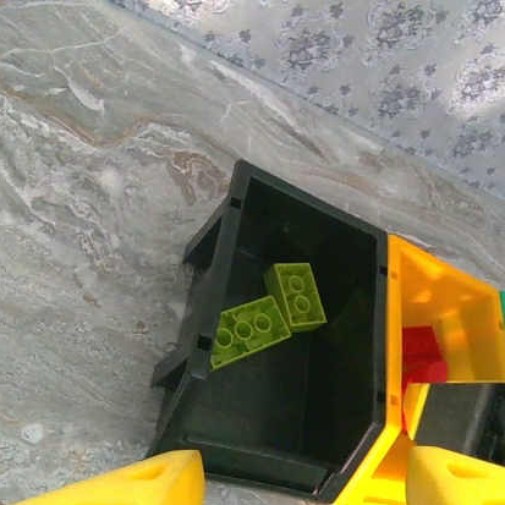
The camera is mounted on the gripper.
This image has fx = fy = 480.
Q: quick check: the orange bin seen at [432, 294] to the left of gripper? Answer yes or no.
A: no
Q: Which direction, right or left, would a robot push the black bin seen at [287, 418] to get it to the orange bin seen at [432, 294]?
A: right
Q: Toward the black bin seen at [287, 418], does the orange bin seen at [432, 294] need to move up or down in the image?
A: down
